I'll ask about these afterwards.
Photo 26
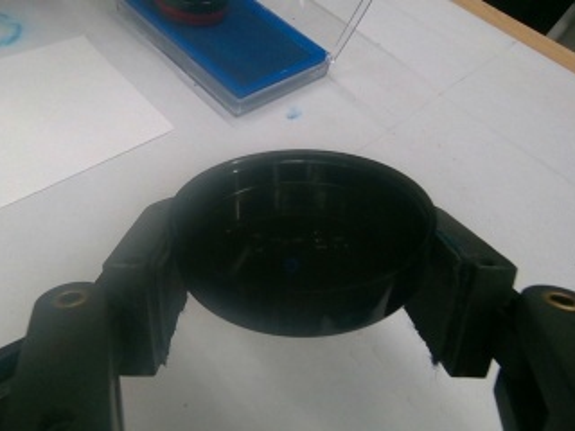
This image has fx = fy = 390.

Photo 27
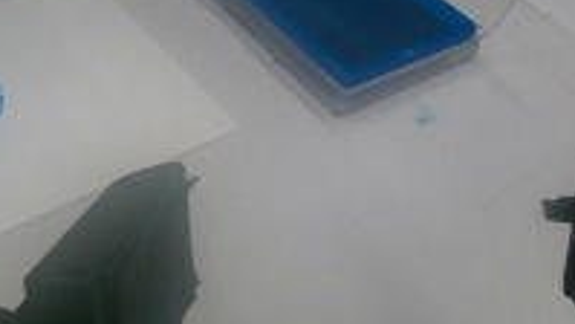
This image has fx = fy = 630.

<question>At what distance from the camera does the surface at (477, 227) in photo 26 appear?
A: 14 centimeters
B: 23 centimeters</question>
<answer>B: 23 centimeters</answer>
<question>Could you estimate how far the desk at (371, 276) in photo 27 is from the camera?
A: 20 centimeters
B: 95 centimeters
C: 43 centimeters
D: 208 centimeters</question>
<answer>A: 20 centimeters</answer>
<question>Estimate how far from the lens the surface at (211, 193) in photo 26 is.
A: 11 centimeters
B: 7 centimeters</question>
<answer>A: 11 centimeters</answer>
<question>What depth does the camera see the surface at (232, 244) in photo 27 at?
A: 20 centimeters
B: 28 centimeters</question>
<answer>A: 20 centimeters</answer>
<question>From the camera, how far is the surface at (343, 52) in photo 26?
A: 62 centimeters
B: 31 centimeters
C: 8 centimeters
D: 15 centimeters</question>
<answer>B: 31 centimeters</answer>
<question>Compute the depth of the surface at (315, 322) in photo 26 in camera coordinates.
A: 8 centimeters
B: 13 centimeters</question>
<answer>A: 8 centimeters</answer>
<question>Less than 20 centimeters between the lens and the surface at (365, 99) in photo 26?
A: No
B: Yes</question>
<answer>A: No</answer>
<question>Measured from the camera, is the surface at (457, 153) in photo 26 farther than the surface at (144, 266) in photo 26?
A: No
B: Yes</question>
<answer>B: Yes</answer>
